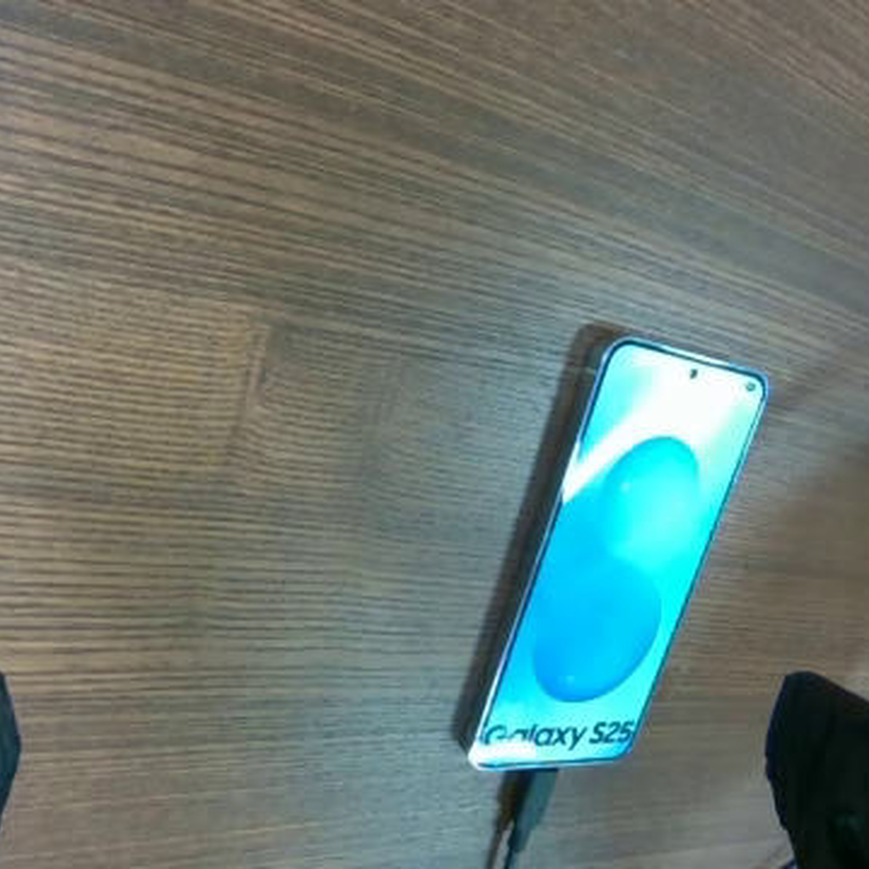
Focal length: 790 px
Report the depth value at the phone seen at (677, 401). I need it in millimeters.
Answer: 234
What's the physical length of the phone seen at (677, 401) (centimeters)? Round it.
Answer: 14
